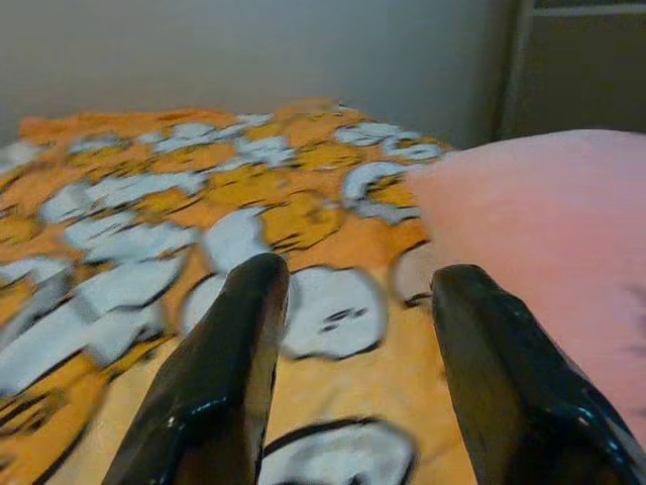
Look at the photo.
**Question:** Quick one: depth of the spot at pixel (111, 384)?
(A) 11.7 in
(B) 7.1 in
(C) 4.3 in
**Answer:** (A)

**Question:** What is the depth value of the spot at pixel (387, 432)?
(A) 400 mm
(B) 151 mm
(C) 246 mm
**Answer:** (C)

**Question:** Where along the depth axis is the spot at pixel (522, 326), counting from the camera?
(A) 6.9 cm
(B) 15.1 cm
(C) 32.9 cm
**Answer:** (A)

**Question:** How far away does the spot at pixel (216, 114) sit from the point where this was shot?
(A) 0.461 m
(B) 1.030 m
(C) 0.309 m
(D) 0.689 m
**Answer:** (B)

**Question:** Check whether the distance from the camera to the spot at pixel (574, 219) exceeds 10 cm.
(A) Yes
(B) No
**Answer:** (A)

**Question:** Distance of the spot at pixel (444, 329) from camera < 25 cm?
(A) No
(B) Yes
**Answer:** (B)

